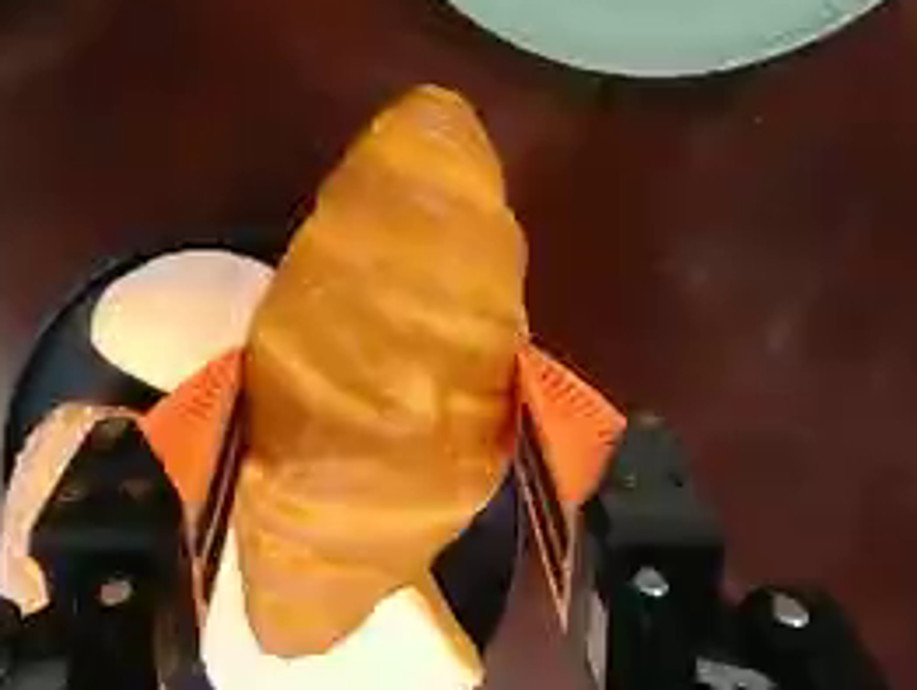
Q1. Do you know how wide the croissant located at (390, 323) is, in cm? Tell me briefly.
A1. Close to 5.9 centimeters.

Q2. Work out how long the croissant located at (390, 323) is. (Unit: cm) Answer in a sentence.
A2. My estimate is 12.9 centimeters.

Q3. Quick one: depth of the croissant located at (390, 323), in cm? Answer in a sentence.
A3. That's 17.3 centimeters.

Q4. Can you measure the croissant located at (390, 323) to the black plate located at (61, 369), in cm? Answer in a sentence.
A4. That's roughly 28.7 centimeters.

